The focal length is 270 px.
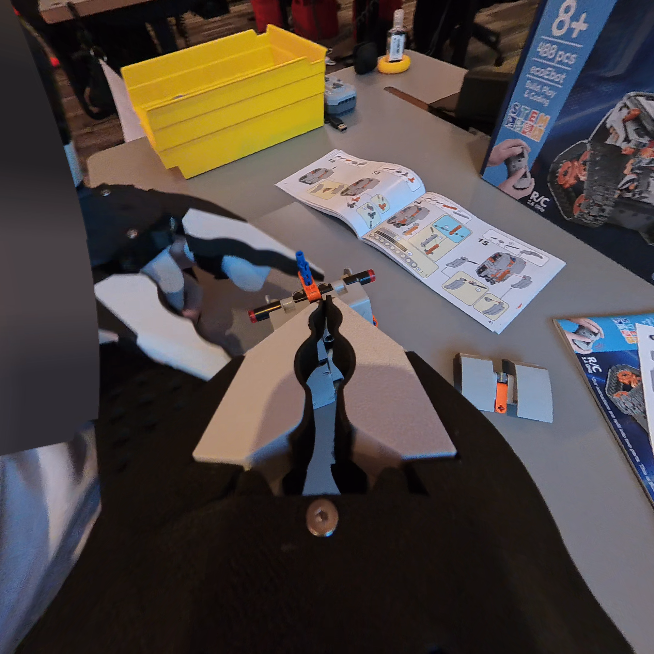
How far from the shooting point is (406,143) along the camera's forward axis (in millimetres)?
446

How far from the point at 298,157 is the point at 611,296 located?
1.485 ft

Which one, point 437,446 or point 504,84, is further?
point 504,84

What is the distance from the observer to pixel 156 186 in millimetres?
450

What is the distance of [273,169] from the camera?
44.3cm

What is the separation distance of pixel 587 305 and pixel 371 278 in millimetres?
248

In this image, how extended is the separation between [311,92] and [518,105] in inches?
12.26

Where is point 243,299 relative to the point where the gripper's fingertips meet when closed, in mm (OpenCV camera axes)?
(-92, -18, 156)

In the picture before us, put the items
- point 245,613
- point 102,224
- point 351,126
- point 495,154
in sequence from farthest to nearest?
1. point 351,126
2. point 495,154
3. point 102,224
4. point 245,613

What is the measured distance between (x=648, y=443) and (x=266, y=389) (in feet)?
0.940

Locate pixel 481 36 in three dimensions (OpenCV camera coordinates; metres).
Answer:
(1.319, -2.482, 2.348)

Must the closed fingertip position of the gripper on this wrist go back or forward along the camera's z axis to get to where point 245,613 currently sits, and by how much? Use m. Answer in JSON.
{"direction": "back", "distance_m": 0.113}

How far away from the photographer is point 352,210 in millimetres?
341

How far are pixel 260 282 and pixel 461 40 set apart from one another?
8.665 ft

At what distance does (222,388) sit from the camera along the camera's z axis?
0.272 ft

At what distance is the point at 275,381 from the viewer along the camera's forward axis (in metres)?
0.085

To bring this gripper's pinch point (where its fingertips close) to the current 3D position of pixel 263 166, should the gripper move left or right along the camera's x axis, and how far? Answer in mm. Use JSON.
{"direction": "left", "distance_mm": 104}

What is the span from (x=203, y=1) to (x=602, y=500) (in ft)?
6.529

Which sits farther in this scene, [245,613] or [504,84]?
[504,84]

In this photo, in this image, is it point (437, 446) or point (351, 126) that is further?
point (351, 126)

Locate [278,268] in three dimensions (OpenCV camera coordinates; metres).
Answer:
(-0.035, -0.042, 0.195)

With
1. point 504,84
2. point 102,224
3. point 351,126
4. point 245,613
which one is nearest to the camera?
point 245,613

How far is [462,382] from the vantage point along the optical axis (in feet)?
0.726

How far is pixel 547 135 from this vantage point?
28.6 centimetres

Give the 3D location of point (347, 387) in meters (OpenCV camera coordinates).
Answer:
(0.006, 0.018, 0.083)

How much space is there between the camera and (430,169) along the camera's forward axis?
404 mm

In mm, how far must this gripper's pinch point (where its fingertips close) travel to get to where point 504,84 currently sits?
507
